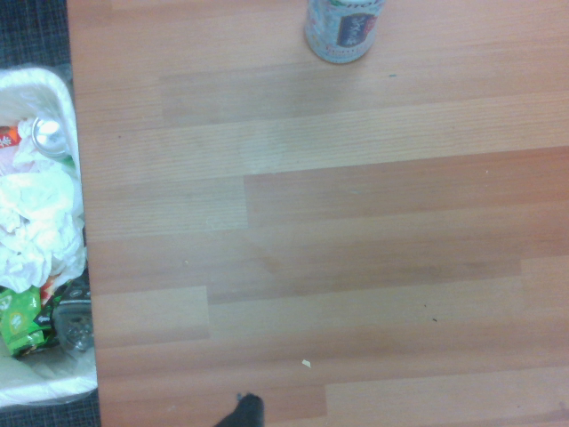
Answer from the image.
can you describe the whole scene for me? a wooden surface with a striped plank pattern fills most of the view, with a can near the top edge and a few small crumbs scattered about. on the left there's a white bin holding crumpled white material, a green wrapper and other rubbish. a dark shape pokes in at the bottom edge.
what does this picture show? it shows a mostly bare wooden tabletop seen from above, with a can at the top and a bin of rubbish at the left.
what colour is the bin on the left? the bin is white.
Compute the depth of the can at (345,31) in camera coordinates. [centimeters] 41.5 cm.
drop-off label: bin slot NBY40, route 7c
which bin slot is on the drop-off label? the bin slot is NBY40.
